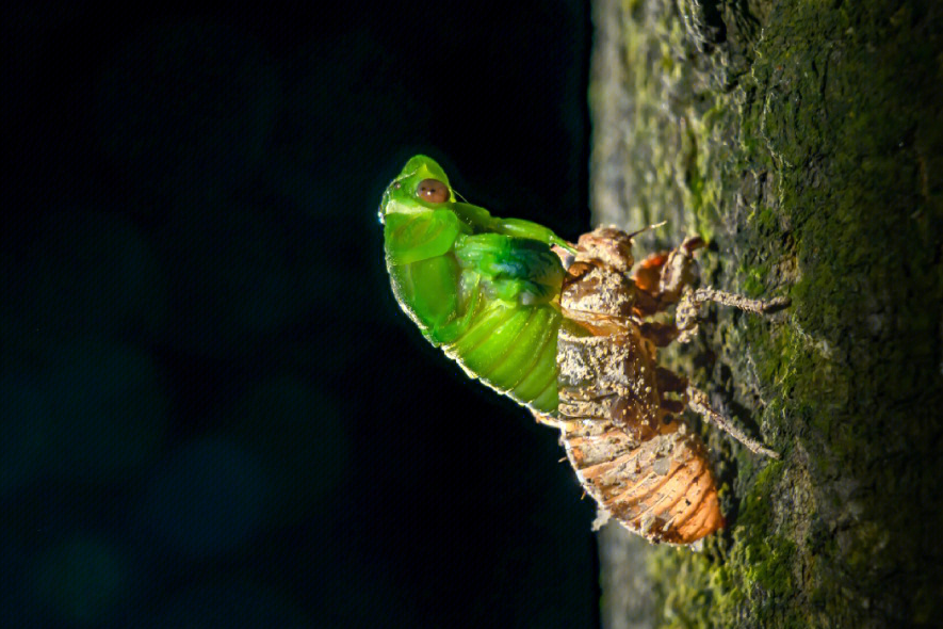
What's the camera's distance to the brown cicada shell at <637, 389>?
Options: 163 millimetres | 102 millimetres | 64 millimetres
-> 102 millimetres
Camera-to-green cicada at <476, 283> range?
Options: 73 millimetres | 109 millimetres
-> 109 millimetres
Quick check: how far is the green cicada at <476, 283> from the brown cicada shell at <637, 389>?
-> 19 millimetres
